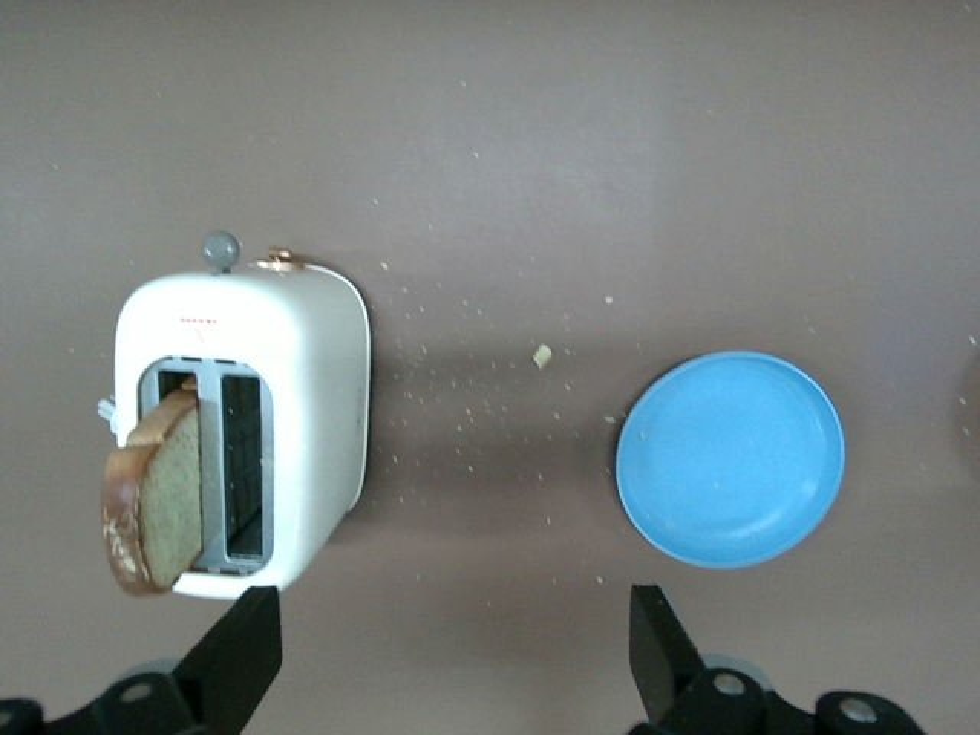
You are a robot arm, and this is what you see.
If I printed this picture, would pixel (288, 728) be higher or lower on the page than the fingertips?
Pixel (288, 728) is lower in the picture.
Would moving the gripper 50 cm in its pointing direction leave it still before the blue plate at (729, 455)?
No.
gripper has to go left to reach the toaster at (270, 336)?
Yes.
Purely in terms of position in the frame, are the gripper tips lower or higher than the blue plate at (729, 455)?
In the frame, the gripper tips appear lower than the blue plate at (729, 455).
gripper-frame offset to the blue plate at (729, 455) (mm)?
It's 221 mm right, 44 mm down and 368 mm forward.
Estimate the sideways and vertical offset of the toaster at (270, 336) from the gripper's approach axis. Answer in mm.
The alignment correction needed for the toaster at (270, 336) in the gripper's own frame is 130 mm left and 68 mm up.
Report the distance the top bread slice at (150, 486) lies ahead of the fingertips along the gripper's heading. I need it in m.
Around 0.163 m forward.
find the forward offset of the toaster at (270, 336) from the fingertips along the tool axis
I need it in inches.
Around 8.3 in to go.
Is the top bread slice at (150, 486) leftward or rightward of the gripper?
The top bread slice at (150, 486)? left.
